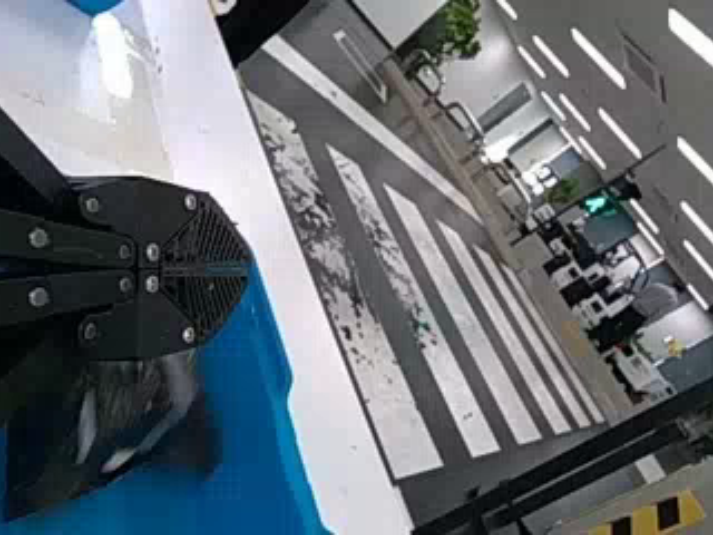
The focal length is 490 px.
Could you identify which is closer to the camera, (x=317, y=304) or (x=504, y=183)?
(x=317, y=304)

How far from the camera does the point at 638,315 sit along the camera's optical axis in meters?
6.146

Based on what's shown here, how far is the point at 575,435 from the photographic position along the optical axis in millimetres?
3874

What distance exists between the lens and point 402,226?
3560 millimetres

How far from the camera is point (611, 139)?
592.3cm

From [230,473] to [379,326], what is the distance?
6.948 feet

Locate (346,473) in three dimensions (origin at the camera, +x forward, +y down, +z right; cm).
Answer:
(39.1, 16.6, -0.7)

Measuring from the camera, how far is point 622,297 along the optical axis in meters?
6.211

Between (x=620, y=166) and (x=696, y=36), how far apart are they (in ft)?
8.807

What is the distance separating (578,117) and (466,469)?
5317 millimetres

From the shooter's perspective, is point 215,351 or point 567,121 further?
point 567,121

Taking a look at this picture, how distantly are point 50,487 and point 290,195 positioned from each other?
2.323m

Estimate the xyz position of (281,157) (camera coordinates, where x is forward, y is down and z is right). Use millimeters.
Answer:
(2647, -595, -394)

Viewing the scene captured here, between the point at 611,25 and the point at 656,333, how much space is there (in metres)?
3.896

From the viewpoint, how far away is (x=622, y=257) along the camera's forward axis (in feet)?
20.242

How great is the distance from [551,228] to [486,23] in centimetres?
280.5

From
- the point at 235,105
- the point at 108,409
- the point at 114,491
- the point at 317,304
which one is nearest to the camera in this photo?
the point at 108,409

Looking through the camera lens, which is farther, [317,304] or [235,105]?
[235,105]

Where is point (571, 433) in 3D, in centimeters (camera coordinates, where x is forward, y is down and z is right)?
(378.9, 135.4, 175.1)

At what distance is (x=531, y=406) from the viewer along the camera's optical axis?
11.239 feet

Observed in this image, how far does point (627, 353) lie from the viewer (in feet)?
20.363

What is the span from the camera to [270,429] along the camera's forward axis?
0.269 m

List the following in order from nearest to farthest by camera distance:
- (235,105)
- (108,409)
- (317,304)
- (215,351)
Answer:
(108,409) < (215,351) < (317,304) < (235,105)
